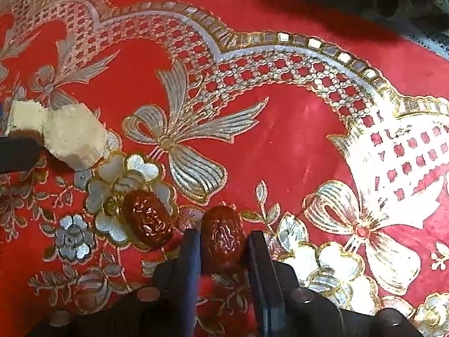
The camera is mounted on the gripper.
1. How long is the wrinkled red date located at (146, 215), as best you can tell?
2.8 cm
